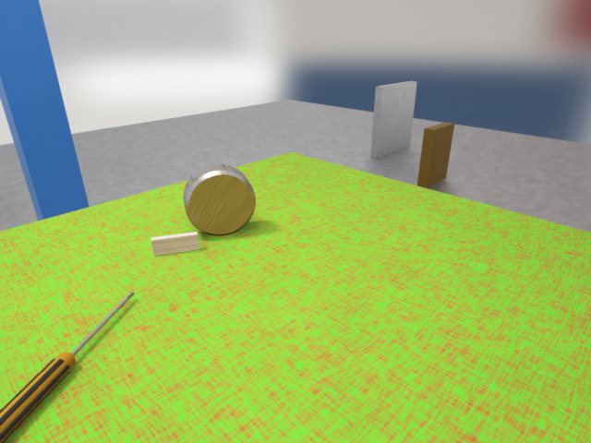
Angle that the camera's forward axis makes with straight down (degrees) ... 65
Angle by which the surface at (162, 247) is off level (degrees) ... 90
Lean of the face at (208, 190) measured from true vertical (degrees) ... 0
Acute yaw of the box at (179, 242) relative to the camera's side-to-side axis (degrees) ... 16
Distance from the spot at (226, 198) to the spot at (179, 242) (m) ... 0.074
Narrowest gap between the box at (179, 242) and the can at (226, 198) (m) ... 0.018
